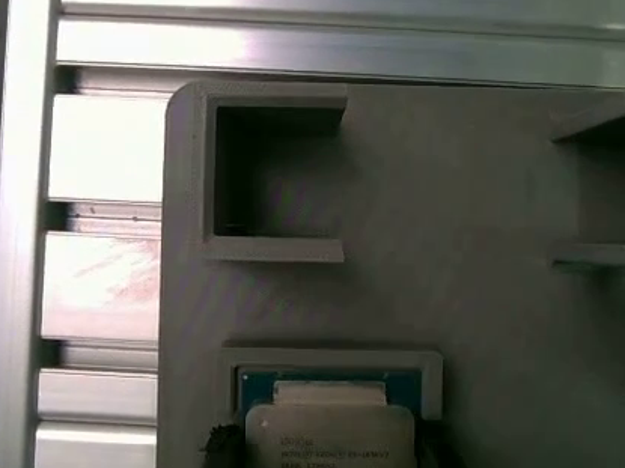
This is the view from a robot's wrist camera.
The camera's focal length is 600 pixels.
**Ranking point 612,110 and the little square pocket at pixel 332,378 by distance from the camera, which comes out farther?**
the little square pocket at pixel 332,378

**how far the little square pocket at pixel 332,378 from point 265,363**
1.8 cm

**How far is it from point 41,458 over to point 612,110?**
17.9 cm

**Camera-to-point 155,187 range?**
17.3 cm

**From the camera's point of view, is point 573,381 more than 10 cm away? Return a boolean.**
true

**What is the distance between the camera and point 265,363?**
15.6 cm

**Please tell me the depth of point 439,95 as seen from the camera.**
16.8 cm

